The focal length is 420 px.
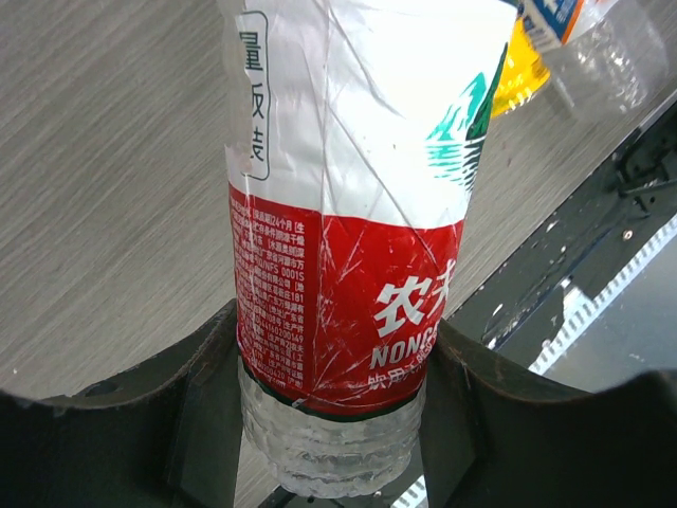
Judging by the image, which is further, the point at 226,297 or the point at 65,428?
the point at 226,297

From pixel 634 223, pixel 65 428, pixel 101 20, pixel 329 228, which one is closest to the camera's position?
pixel 65 428

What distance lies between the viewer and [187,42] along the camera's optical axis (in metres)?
0.272

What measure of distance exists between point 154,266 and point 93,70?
0.131 metres

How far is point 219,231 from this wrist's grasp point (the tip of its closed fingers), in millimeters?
177

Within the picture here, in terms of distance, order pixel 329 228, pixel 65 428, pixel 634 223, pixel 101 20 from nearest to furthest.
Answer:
1. pixel 65 428
2. pixel 329 228
3. pixel 101 20
4. pixel 634 223

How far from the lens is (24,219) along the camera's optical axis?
0.865 feet

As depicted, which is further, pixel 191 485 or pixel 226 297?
pixel 226 297

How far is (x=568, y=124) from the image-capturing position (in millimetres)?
371

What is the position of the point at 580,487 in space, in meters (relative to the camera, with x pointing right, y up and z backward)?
(0.028, -0.027, -0.047)

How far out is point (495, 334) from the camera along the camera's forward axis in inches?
15.39

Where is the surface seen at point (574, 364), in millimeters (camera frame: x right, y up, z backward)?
(245, -113, -429)

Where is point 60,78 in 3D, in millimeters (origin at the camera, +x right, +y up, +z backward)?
(-173, 110, -255)

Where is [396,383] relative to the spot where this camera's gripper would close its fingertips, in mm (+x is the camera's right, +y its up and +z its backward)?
(17, -12, 49)

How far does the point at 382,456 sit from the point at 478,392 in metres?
0.050

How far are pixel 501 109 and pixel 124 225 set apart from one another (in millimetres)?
267

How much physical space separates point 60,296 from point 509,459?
305 millimetres

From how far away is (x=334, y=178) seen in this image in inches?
3.03

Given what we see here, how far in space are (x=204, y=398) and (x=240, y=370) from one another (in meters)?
0.025

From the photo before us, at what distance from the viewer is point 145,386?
73 millimetres

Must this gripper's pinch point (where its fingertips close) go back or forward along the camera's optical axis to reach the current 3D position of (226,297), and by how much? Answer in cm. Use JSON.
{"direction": "forward", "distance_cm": 16.2}

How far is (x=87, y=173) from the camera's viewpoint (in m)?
0.269

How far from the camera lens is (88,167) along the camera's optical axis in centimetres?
26.9

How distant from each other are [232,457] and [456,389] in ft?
0.215

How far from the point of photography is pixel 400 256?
3.33 inches

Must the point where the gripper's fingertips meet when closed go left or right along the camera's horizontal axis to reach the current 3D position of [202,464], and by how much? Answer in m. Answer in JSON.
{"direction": "left", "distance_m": 0.026}

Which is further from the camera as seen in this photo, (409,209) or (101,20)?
(101,20)
